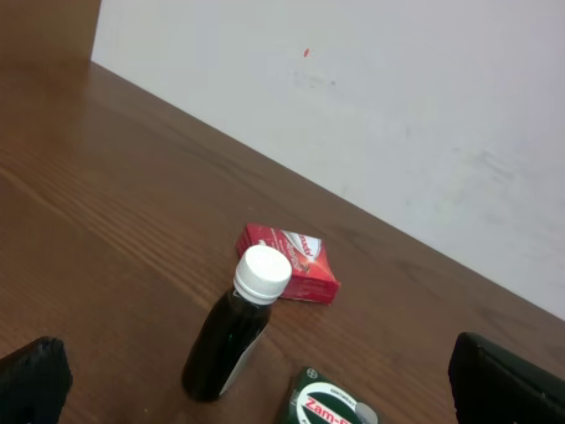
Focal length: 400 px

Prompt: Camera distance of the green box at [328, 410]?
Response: Approx. 26.8 cm

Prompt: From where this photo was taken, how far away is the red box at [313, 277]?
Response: Approx. 37.3 cm

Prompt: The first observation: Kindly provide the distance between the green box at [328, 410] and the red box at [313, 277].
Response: Approx. 12.7 cm

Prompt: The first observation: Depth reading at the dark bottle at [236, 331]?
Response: Approx. 23.1 cm

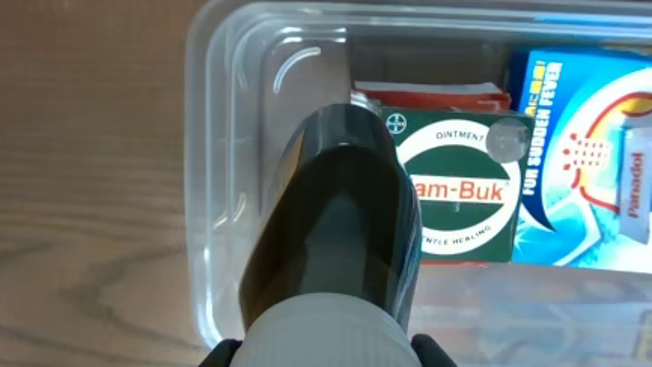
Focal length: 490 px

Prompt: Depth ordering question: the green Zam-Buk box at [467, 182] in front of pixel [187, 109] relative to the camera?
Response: Yes

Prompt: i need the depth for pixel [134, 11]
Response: Approx. 23.9 cm

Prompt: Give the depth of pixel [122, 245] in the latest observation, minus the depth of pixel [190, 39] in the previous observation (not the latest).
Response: -36.0 cm

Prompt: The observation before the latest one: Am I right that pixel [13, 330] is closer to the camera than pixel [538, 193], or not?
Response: Yes

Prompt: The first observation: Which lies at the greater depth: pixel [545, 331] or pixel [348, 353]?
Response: Pixel [545, 331]

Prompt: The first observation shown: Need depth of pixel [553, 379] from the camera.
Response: Approx. 7.3 cm

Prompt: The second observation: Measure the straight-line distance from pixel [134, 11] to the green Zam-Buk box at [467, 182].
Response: Approx. 17.8 cm

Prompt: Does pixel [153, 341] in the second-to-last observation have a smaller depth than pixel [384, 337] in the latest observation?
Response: No

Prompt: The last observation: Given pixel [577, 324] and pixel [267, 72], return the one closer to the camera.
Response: Pixel [267, 72]

